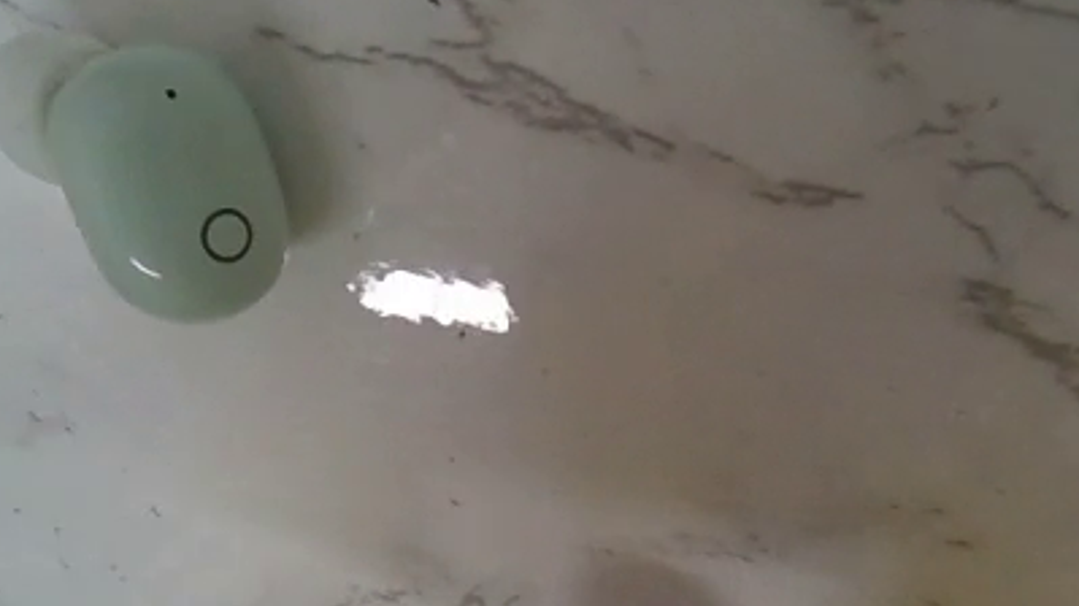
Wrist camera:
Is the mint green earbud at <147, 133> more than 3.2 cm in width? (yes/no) No
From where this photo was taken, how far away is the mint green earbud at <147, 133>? Approximately 3.0 in
